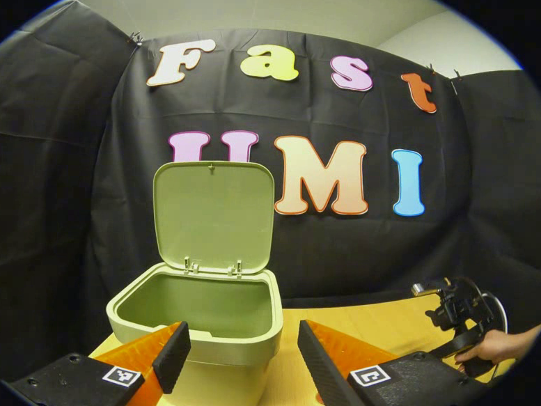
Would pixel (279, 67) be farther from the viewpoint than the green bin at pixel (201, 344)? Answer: yes
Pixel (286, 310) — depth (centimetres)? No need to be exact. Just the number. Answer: 62
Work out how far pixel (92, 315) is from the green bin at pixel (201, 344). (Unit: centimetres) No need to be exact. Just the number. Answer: 85
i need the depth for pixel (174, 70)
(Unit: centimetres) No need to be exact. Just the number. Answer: 66
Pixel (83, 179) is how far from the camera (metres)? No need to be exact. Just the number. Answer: 0.57
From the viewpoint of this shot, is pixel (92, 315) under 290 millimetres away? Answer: no
